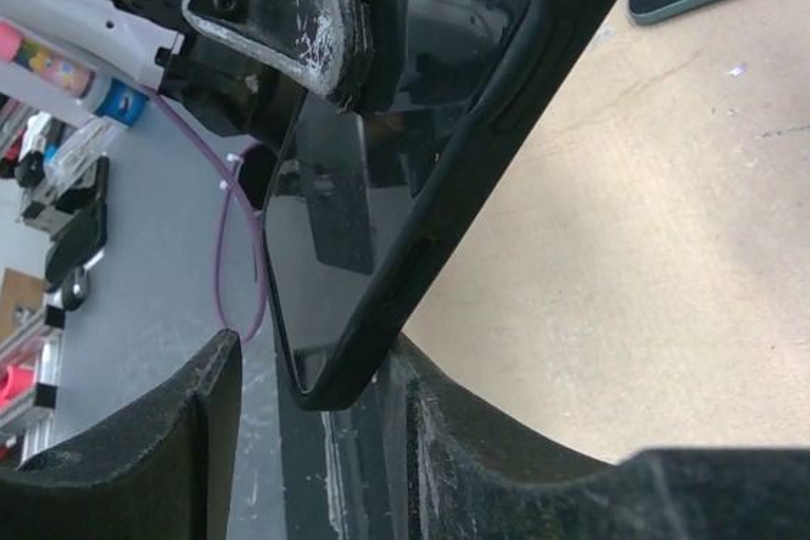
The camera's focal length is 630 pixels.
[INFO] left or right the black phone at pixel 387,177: right
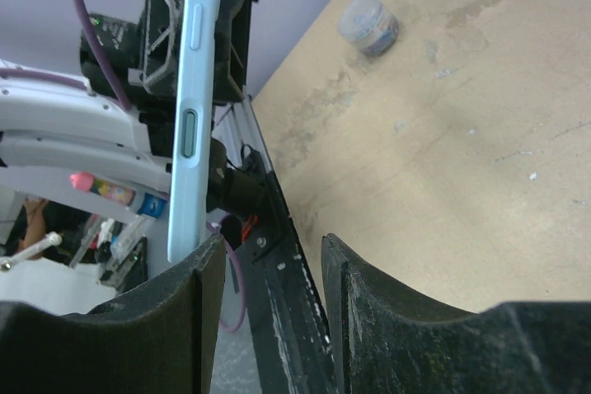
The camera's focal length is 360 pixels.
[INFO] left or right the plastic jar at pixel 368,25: right
